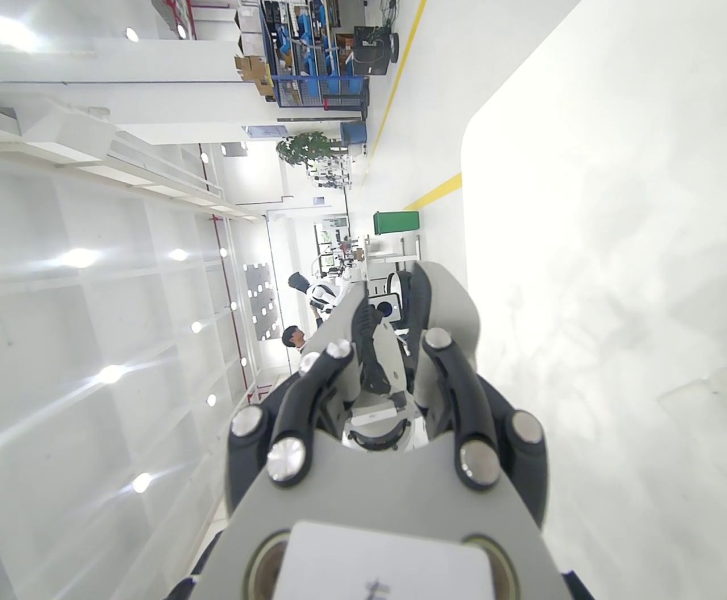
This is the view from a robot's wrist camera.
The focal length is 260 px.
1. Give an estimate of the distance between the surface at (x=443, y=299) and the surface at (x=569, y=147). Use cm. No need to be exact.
25 cm
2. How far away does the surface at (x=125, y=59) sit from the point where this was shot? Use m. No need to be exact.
3.90 m
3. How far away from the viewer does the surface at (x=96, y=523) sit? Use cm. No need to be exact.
349 cm
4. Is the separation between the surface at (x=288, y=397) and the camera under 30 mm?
Nope
